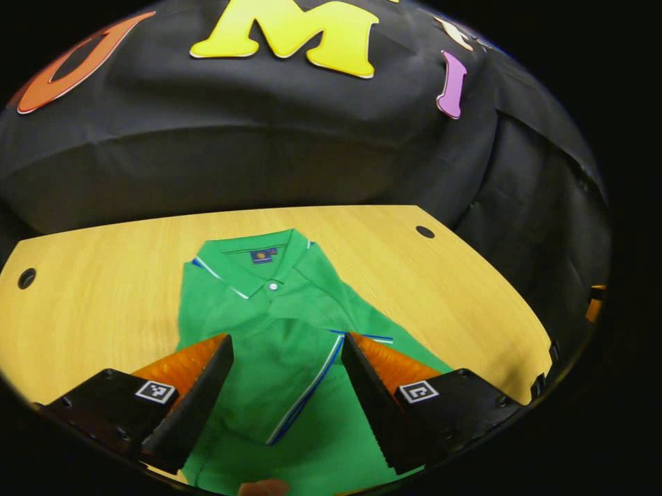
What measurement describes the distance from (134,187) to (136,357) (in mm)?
312

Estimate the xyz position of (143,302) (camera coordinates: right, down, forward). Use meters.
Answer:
(-0.214, 0.074, 0.180)

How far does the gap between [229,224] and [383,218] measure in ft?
1.056

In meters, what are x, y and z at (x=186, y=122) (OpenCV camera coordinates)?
(-0.212, -0.229, 0.234)

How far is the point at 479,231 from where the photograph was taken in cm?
74.3

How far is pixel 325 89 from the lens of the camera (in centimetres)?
30.4

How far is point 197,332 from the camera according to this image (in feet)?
0.583

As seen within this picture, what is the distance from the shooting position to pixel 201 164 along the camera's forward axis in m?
0.296

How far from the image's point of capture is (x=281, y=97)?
0.283 meters

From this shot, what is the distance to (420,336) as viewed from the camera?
228 mm

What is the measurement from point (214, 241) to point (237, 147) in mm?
186

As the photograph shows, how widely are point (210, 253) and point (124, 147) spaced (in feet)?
0.856

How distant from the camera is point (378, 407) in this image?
7.4cm

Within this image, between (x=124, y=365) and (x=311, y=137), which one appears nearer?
(x=124, y=365)

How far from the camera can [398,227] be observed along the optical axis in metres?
0.459

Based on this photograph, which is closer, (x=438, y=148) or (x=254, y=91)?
(x=254, y=91)

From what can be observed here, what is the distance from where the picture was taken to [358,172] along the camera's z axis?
1.552ft

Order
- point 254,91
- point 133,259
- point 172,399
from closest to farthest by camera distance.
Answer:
point 172,399, point 133,259, point 254,91

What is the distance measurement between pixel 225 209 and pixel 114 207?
0.227 metres

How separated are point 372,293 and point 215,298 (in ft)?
0.635

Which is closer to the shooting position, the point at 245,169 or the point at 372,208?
the point at 245,169

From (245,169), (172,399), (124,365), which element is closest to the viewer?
(172,399)

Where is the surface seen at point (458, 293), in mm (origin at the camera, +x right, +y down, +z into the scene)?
(211, 81, 309)
